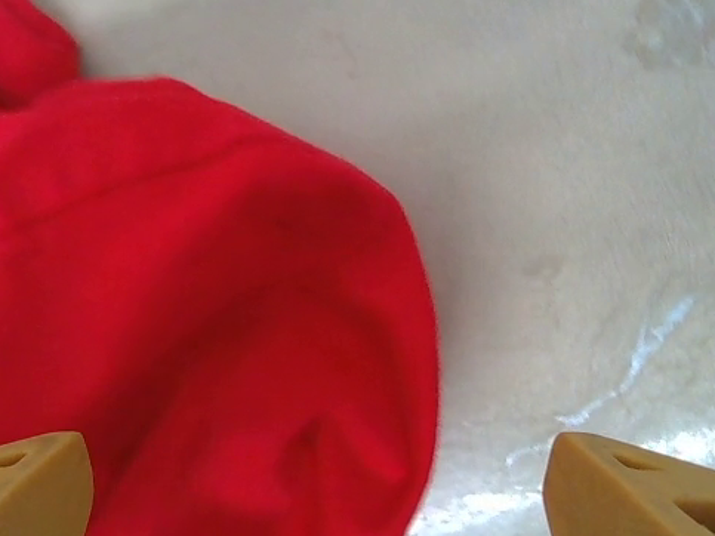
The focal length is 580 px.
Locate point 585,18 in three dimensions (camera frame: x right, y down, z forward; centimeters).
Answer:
(5.7, -6.2, 14.7)

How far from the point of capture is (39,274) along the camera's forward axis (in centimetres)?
10.8

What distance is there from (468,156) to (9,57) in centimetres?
13.3

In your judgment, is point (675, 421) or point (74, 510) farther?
point (675, 421)

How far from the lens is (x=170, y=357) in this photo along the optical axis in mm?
120

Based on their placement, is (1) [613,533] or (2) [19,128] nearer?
(1) [613,533]

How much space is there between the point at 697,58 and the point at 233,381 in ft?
0.438

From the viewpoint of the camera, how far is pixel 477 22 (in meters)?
0.152

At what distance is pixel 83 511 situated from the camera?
9.2 cm

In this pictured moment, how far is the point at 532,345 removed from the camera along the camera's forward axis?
0.158 metres

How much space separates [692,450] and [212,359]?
0.121 m

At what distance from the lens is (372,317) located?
133 mm

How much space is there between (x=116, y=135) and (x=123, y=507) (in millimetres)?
76

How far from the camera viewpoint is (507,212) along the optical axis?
0.156 m

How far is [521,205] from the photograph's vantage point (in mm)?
155

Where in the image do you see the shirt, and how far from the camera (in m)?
(170,316), 0.117 m

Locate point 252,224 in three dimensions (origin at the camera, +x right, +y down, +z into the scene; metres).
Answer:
(-0.022, -0.009, 0.121)

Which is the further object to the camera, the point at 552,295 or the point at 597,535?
the point at 552,295
